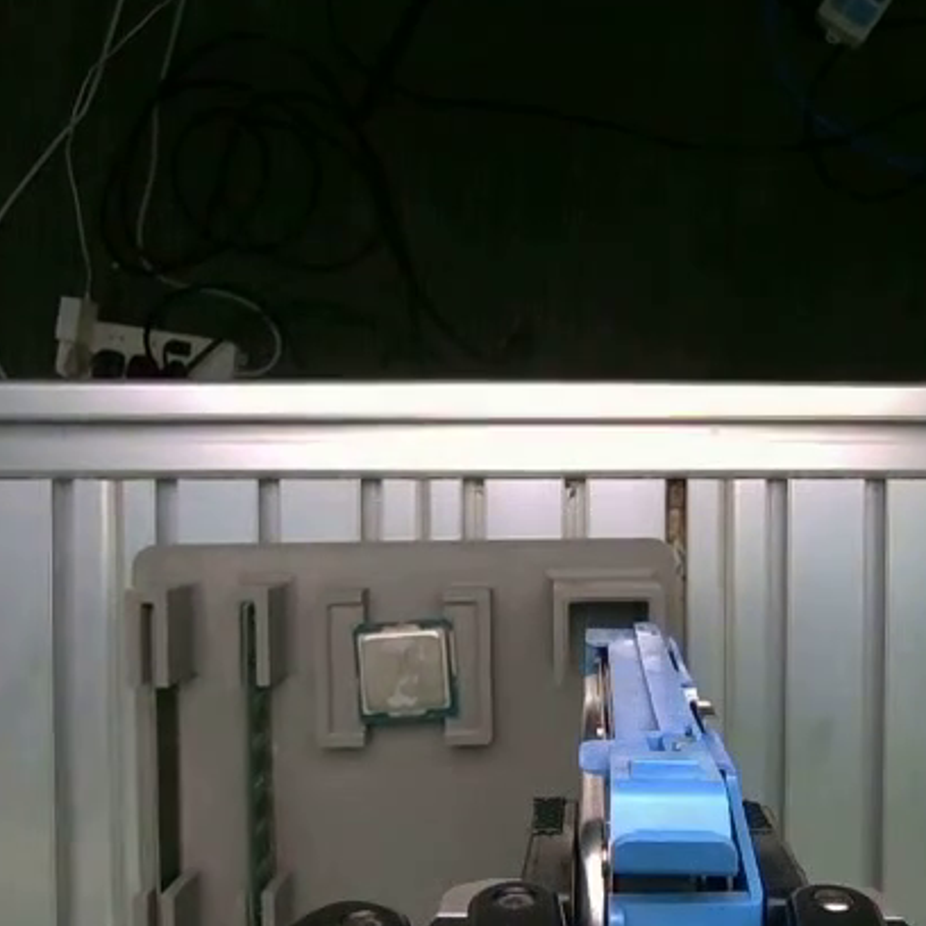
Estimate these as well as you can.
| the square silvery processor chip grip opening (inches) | 1.4 |
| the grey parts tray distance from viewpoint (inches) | 13.5 |
